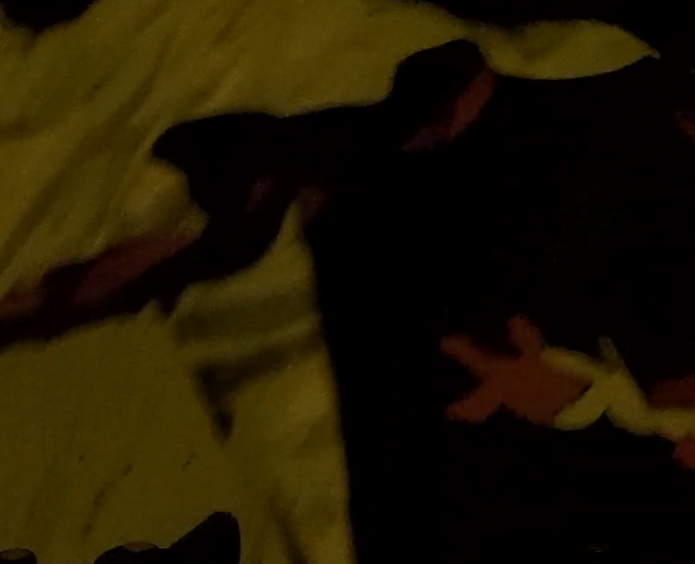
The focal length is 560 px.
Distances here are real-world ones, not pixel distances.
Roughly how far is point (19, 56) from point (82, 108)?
12.6 centimetres

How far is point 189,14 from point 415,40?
0.649ft

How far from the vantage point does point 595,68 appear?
43.6cm

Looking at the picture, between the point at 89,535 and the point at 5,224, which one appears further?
the point at 5,224

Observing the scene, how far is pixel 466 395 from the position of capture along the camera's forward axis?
266mm

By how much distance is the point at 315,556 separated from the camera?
234mm

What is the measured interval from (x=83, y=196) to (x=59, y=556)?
0.276 metres

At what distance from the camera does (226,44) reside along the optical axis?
43.1 centimetres

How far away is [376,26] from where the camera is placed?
44.9cm

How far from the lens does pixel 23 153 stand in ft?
1.362

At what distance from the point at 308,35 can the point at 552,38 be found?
0.765 feet

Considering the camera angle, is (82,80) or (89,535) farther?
(82,80)

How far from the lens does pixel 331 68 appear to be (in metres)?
0.407

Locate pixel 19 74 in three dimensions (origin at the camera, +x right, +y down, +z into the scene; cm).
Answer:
(-30.8, -21.2, 44.3)

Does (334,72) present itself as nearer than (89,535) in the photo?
No

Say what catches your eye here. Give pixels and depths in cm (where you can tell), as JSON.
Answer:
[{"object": "garment", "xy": [534, 295]}, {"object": "pale sheet", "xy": [7, 250], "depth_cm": 36.8}]

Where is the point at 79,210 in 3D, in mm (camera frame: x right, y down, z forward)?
(-200, -60, 388)

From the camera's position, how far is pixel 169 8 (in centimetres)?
45.2
